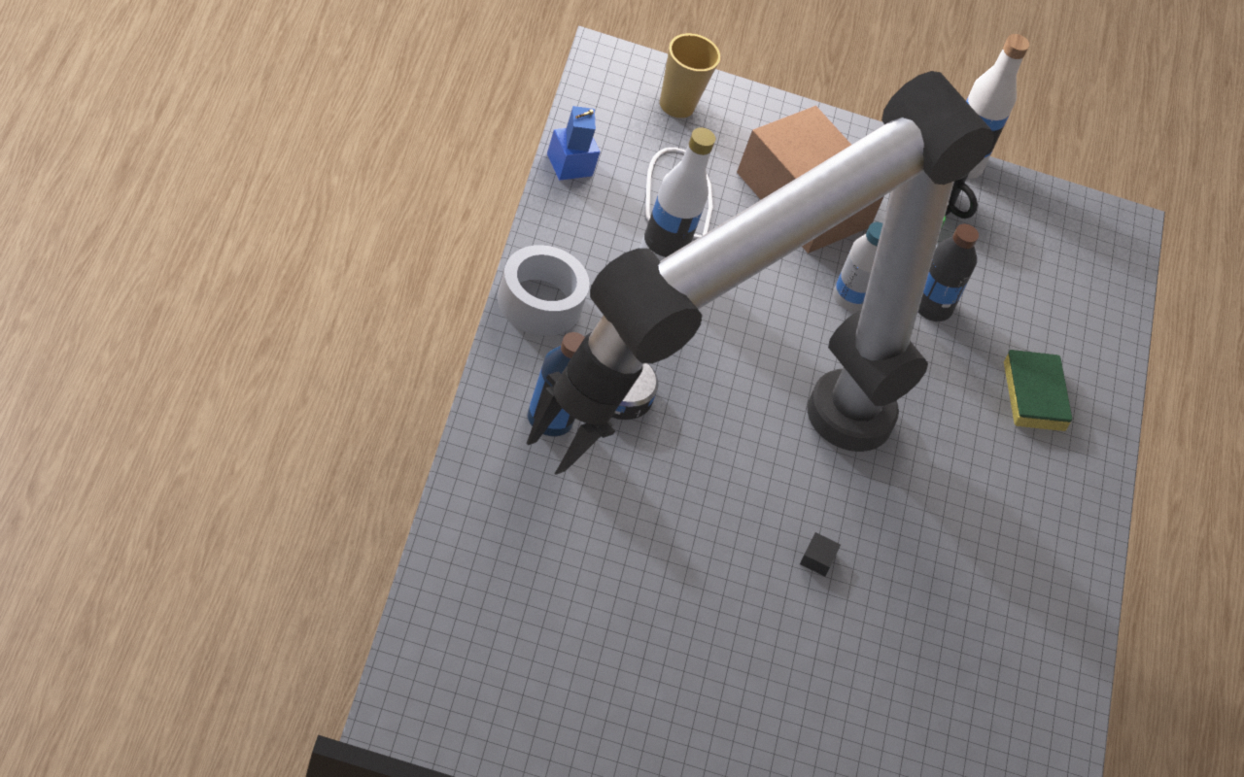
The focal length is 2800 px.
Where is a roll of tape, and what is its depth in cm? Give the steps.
Position in the image: (536, 309)
Endpoints: (528, 332), (556, 248)
Apparent size = √((556 - 528)² + (332 - 248)²) = 89 px
Physical size ≈ 11.6 cm
Distance from the camera = focal length · physical size / apparent size = 2800 · 11.6 / 89 = 364.9 cm
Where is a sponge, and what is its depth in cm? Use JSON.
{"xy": [1037, 390], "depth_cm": 355.0}
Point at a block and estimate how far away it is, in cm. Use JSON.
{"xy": [819, 554], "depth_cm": 331.1}
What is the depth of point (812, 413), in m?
3.451
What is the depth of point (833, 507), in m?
3.387
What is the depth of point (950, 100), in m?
2.999
